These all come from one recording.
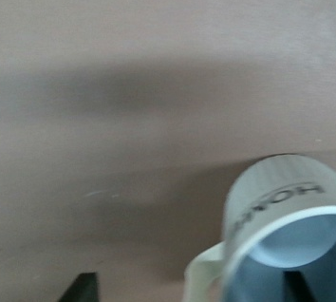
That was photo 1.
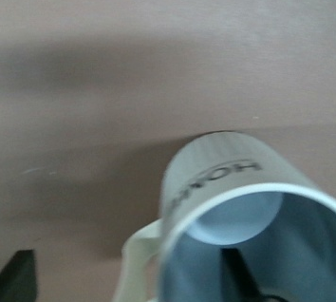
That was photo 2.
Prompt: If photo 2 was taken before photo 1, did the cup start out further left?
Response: yes

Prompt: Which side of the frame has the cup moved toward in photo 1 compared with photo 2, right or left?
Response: right

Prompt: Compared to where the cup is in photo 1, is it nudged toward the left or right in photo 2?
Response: left

